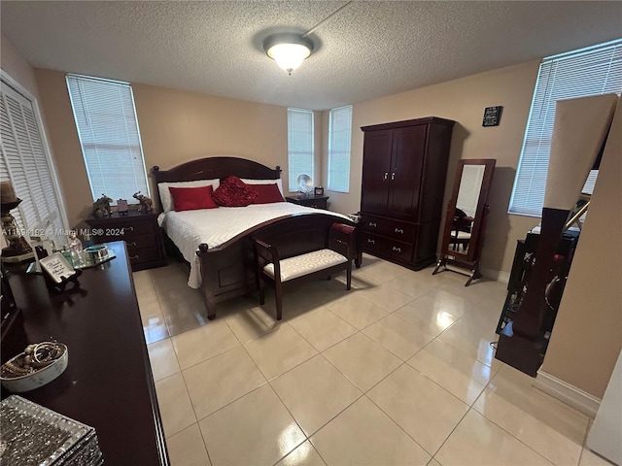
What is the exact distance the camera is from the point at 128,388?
0.66 m

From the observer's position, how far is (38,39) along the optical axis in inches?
82.2

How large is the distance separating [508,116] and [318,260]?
253 cm

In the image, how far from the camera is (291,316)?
2.30 meters

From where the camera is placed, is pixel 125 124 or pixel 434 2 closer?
pixel 434 2

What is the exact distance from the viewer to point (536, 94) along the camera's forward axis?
2543 mm

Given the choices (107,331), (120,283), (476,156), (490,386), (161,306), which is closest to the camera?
(107,331)

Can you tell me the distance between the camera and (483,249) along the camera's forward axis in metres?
3.12

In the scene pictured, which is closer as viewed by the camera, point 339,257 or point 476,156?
point 339,257

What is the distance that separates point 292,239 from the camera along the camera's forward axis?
102 inches

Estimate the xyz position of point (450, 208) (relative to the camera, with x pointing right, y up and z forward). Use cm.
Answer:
(167, 30, 308)

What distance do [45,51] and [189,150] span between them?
5.25 feet

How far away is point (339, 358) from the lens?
1.82 m

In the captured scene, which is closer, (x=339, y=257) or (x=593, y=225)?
(x=593, y=225)

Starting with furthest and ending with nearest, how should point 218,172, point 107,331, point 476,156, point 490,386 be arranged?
point 218,172, point 476,156, point 490,386, point 107,331

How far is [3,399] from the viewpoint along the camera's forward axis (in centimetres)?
60

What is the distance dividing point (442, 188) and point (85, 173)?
4.46 metres

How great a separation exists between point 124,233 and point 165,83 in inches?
76.4

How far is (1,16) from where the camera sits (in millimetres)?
1738

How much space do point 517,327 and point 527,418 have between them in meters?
0.54

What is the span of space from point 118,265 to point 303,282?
1.36 m

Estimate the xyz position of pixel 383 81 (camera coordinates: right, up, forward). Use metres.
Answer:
(0.88, 1.85, 3.13)

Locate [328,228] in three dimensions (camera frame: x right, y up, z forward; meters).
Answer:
(0.19, 0.05, 2.86)
